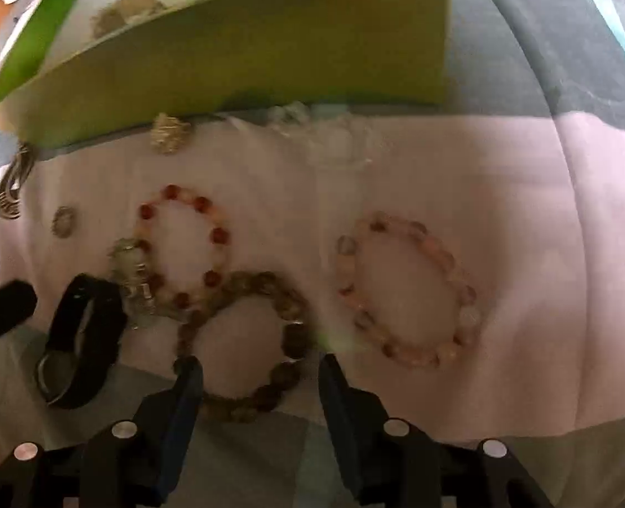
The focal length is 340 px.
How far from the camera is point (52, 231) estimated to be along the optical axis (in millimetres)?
182

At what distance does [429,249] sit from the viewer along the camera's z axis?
0.125 m

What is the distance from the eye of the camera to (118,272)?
0.521 ft

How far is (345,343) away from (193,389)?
0.059 meters

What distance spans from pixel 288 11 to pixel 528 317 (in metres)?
0.136

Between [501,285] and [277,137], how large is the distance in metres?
0.113

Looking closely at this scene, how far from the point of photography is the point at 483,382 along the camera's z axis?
0.363ft

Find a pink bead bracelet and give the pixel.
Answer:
[459,294]

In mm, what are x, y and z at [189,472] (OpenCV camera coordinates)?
(-55, 103, 129)

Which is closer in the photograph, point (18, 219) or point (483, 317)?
point (483, 317)

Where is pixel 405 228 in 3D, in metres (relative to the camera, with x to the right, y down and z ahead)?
(0.036, -0.010, 0.129)

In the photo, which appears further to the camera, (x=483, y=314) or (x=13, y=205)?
(x=13, y=205)

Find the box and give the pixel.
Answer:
[243, 56]

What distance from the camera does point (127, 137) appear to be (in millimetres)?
177

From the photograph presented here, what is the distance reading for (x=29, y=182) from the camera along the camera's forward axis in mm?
200

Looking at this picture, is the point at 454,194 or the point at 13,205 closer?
the point at 454,194

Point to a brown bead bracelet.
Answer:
[288, 317]

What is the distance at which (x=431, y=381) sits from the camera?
116 mm

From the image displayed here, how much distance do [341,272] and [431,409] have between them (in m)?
0.064

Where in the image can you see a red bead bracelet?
[219,234]

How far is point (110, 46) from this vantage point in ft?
0.327
